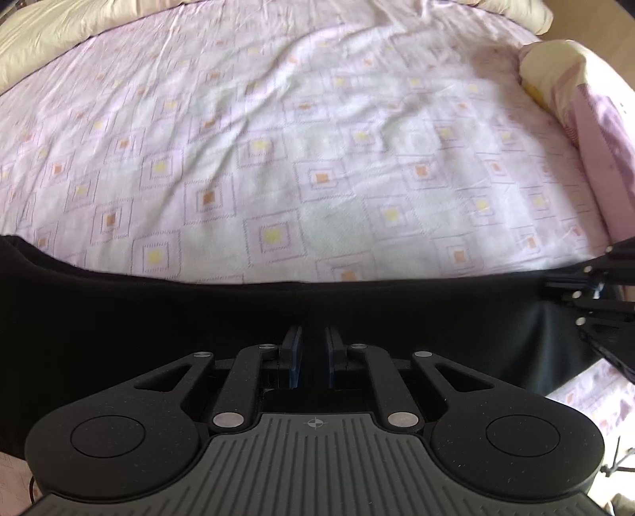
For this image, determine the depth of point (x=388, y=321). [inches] About 6.8 inches from the camera.
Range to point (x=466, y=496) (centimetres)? 3.5 centimetres or so.
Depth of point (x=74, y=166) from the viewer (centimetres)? Looks like 21.0 centimetres.
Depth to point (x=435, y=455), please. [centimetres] It's 4.7 centimetres away.
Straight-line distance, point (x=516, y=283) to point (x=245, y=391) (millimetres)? Straight line: 211 millimetres.
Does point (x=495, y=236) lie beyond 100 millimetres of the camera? yep
